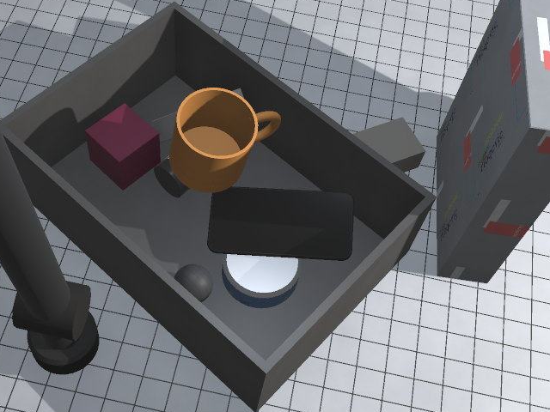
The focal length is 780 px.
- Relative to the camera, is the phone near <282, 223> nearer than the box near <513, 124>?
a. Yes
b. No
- b
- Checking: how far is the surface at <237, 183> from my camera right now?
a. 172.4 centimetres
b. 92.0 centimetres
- b
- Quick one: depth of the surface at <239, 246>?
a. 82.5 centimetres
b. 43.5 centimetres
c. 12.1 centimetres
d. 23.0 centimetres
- a
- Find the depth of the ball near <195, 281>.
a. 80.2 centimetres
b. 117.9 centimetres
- a
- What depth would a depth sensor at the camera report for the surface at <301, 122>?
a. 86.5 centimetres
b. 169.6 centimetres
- a
